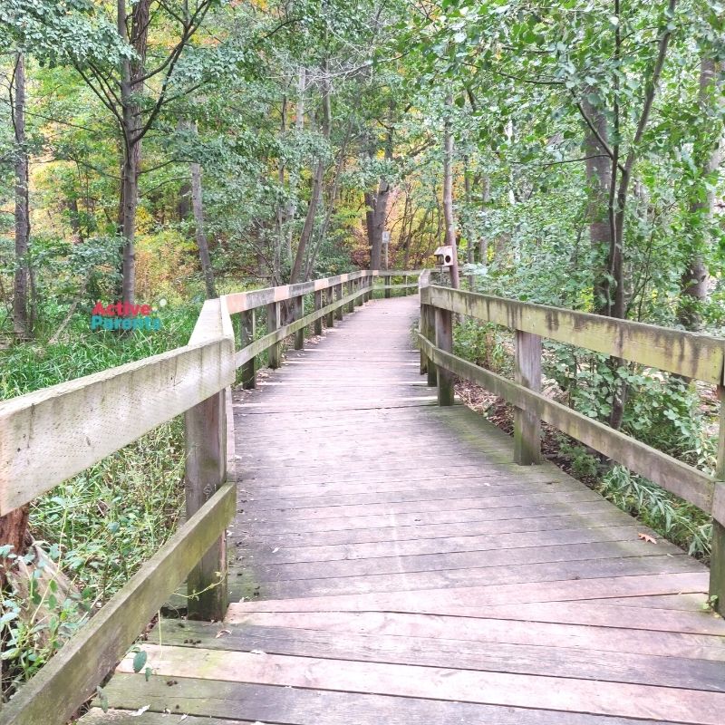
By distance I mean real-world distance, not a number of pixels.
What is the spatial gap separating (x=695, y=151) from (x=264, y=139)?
6.59 metres

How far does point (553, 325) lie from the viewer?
3.60 meters

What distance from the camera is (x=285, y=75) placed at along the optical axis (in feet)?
40.5

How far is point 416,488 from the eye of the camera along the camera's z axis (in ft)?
12.7

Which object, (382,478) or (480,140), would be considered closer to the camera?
(382,478)

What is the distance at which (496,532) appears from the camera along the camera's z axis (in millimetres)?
3219

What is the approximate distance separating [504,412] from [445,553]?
368 cm

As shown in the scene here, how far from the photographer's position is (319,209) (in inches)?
706

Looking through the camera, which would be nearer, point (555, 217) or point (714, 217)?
point (714, 217)

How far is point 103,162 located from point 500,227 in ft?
33.1

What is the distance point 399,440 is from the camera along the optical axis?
4.91m

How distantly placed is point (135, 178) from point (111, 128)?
1757mm

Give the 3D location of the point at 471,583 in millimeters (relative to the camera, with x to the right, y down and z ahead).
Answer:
(462, 933, 2725)

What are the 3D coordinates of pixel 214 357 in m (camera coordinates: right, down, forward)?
(-0.54, -0.02, 2.33)

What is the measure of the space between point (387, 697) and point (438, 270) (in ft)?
67.4

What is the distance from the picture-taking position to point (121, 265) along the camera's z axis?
9641 mm

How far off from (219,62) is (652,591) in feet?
25.0

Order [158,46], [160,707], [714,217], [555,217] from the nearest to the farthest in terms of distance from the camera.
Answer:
[160,707]
[714,217]
[555,217]
[158,46]

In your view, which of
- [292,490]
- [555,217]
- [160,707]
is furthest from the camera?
[555,217]

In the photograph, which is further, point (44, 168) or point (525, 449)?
point (44, 168)

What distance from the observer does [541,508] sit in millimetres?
3504

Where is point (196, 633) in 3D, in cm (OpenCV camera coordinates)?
(-59, 97, 230)

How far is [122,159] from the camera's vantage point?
1092 centimetres
